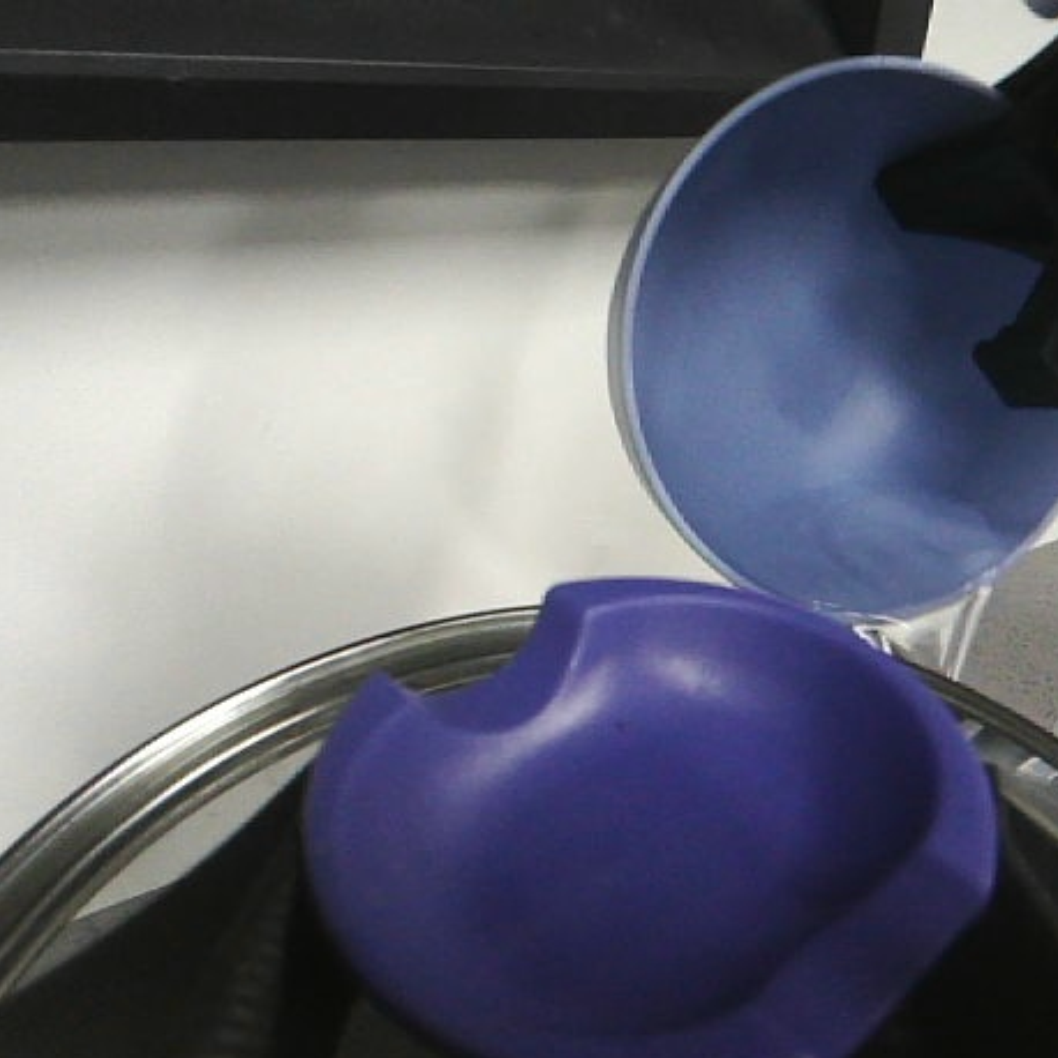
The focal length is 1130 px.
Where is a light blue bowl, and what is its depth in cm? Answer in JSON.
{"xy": [818, 433], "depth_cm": 36.3}
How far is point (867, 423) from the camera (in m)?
0.367
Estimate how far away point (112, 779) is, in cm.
16.2
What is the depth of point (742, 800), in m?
0.104
